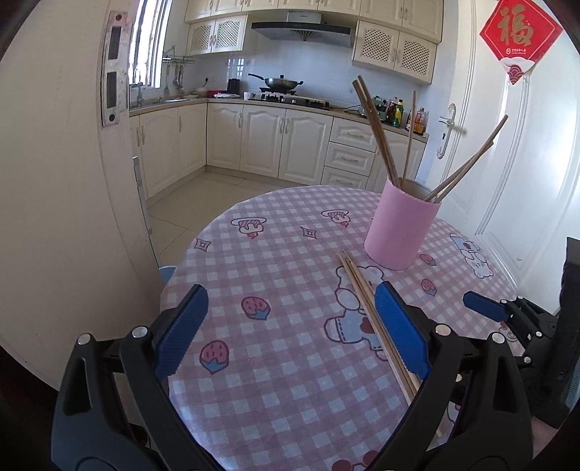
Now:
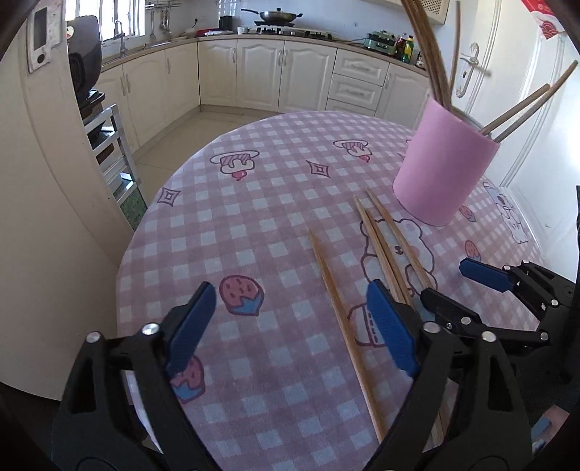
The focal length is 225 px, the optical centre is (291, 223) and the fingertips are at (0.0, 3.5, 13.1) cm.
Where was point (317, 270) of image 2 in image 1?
[305, 296]
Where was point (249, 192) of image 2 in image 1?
[259, 247]
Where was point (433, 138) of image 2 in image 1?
[387, 207]
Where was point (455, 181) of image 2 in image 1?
[406, 238]
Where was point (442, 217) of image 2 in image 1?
[399, 263]
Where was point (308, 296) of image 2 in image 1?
[298, 310]
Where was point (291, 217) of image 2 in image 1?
[288, 264]
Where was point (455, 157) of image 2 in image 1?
[402, 219]
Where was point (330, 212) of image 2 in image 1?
[315, 261]
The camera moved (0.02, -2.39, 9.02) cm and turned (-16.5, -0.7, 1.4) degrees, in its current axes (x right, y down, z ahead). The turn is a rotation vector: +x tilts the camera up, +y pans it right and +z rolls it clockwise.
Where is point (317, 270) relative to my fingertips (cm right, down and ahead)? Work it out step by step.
Same point in image 1: (305, 296)
Lens distortion: too large to triangulate
Estimated depth ≈ 15.4 cm
Right of the camera = (x − centre x) × depth / focal length = (317 − 291) × 15.4 / 225 = 1.8 cm
Down from the camera = (y − centre y) × depth / focal length = (270 − 223) × 15.4 / 225 = 3.2 cm
Offset = (right, down, depth) − fingertips = (1.8, 3.2, 15.4) − (0.0, 3.5, 13.1) = (1.8, -0.3, 2.3) cm
Between the fingers? no
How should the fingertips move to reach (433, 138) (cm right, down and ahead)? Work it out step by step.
Same point in image 1: (387, 207)
Lens distortion: too large to triangulate
Estimated depth ≈ 15.3 cm
Right of the camera ≈ 12.1 cm
Down from the camera ≈ -7.2 cm
Offset = (right, down, depth) − fingertips = (12.1, -7.2, 15.3) − (0.0, 3.5, 13.1) = (12.1, -10.7, 2.2) cm
Between the fingers? no
